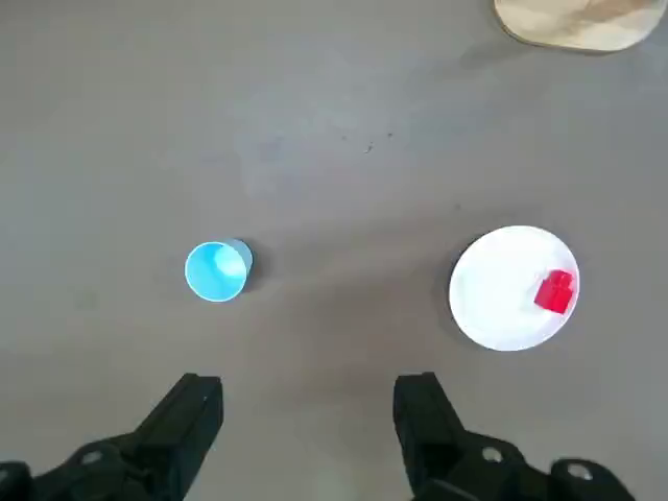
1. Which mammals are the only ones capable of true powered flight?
Bats
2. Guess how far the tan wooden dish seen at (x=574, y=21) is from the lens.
roughly 50.5 cm
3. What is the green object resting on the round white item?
It's red, not green.
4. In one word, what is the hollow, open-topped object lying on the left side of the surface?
Cup
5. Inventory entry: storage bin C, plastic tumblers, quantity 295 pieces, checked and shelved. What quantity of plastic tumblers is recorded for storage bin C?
295 pieces
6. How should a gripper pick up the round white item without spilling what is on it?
Grip it by the rim and keep it level while lifting slowly.
